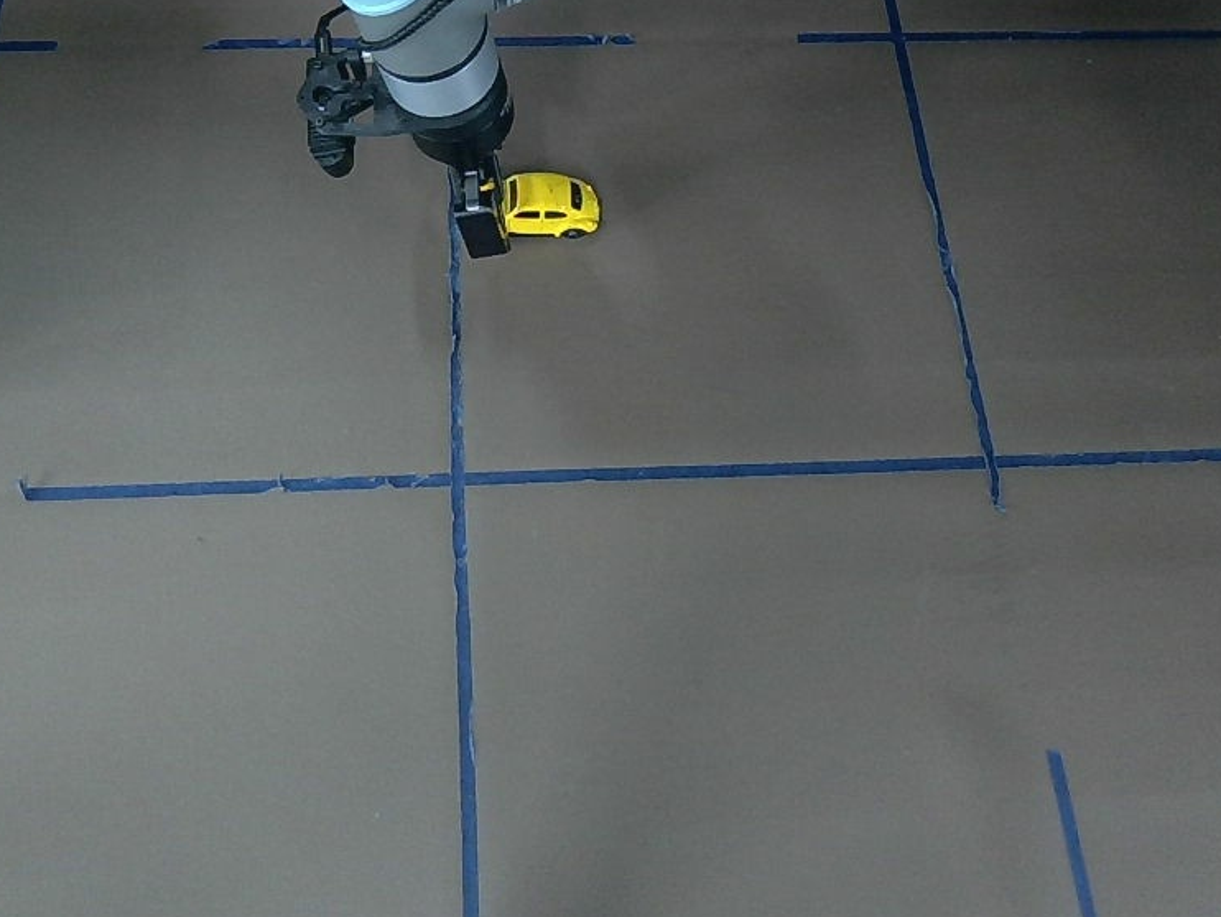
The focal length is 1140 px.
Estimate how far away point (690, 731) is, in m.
0.77
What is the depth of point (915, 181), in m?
0.96
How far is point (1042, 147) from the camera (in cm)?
97.4
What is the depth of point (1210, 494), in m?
0.85
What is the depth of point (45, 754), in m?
0.75
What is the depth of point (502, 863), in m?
0.73
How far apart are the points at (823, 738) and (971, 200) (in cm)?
46.2
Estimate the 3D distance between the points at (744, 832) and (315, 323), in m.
0.48
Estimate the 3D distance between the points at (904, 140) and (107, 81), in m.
0.68
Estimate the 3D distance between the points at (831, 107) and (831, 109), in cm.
0.1
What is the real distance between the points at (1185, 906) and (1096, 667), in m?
0.15
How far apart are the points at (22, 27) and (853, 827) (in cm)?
90.9
